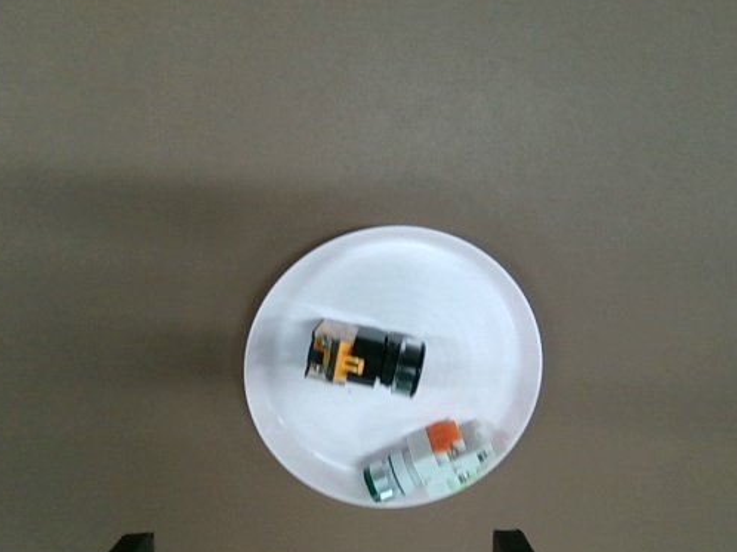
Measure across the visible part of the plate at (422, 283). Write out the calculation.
True size: about 18.5 cm
Edges: (244, 367), (540, 367)
Size in the image = 540 - 244 = 296 px
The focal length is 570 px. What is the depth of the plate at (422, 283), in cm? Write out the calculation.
Distance = focal length * true size / size in the image = 570 * 18.5 / 296 = 35.6 cm
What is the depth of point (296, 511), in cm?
40.0
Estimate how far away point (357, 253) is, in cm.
34.3
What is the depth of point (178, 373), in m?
0.368
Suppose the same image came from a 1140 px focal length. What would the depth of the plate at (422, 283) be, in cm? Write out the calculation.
Distance = focal length * true size / size in the image = 1140 * 18.5 / 296 = 71.2 cm
